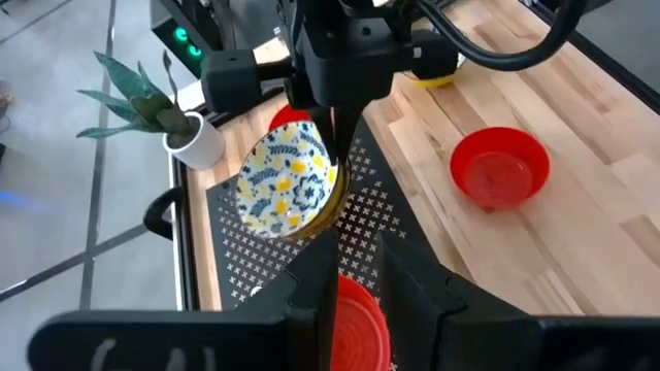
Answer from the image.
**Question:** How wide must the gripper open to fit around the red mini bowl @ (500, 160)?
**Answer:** My estimate is 11.5cm.

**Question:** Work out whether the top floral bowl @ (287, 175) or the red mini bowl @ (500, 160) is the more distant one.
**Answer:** The red mini bowl.

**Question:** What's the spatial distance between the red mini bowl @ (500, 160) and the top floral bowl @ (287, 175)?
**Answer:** The distance is about 32.1cm.

